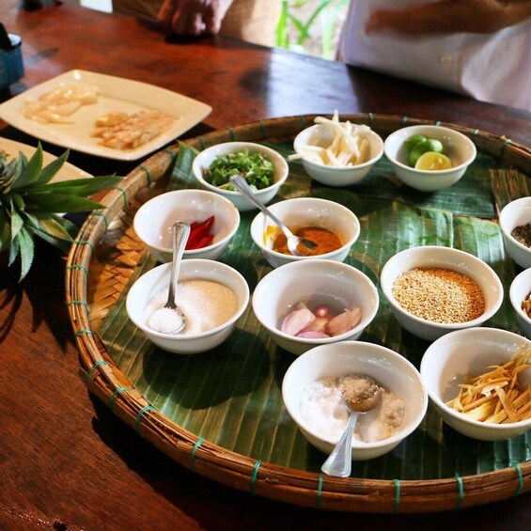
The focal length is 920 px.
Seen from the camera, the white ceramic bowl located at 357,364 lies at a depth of 77.8 centimeters.
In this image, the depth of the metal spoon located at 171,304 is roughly 84.2 centimeters.
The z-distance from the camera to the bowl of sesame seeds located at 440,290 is 86.6 centimeters.
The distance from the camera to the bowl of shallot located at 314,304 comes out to 87.8 centimeters.
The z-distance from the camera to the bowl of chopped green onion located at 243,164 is 101.5 centimeters.
